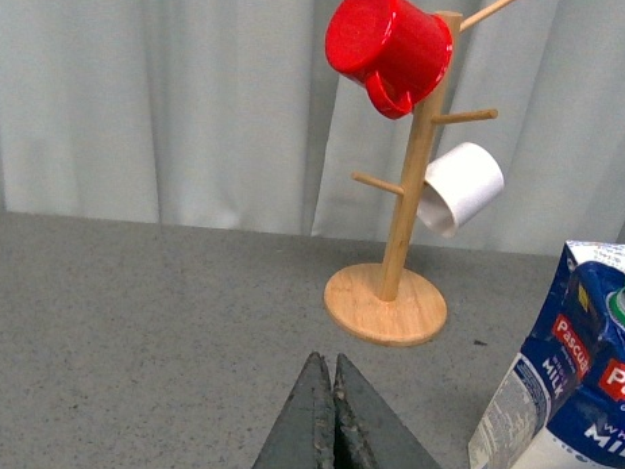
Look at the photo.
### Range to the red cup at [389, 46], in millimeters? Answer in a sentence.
Seen from the camera, the red cup at [389, 46] lies at a depth of 369 mm.

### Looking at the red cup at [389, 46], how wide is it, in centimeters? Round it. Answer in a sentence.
The red cup at [389, 46] has a width of 6 cm.

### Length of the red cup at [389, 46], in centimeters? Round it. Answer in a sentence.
The estimated length of the red cup at [389, 46] is 9 cm.

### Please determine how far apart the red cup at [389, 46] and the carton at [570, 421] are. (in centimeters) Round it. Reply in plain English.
Straight-line distance, the red cup at [389, 46] to the carton at [570, 421]: 26 cm.

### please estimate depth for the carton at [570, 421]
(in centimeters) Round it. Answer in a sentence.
The range from the camera to the carton at [570, 421] is 30 cm.

